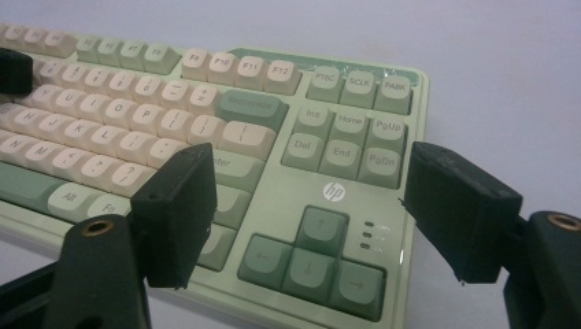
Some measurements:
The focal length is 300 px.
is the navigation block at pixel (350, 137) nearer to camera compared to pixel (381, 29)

yep

